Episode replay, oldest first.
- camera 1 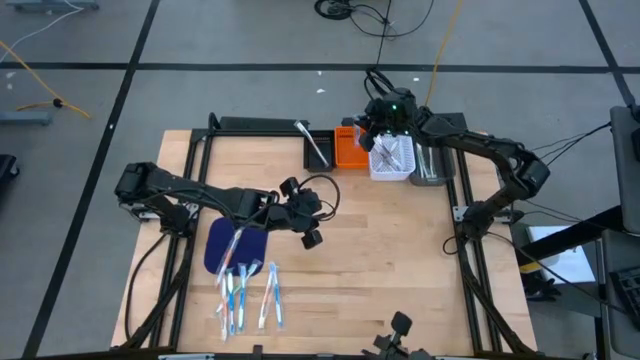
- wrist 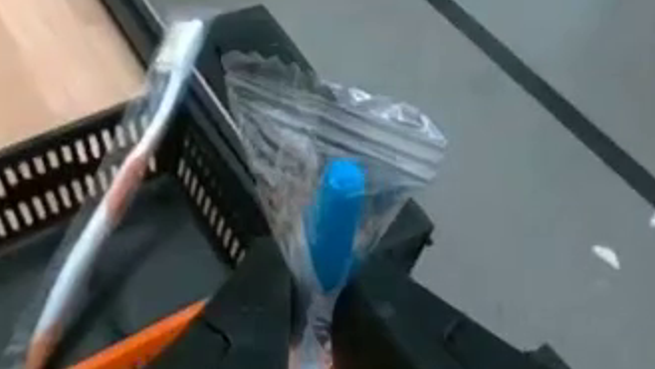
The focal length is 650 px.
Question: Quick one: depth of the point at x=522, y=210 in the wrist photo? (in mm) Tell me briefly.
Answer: It's 1454 millimeters away.

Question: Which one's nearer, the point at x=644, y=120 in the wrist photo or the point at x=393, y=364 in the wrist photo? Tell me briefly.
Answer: It's the point at x=393, y=364 in the wrist photo.

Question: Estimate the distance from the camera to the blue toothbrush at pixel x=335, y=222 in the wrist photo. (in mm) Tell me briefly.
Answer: 91 millimeters from the camera.

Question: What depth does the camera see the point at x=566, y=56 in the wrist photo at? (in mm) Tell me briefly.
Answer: It's roughly 1793 millimeters from the lens.

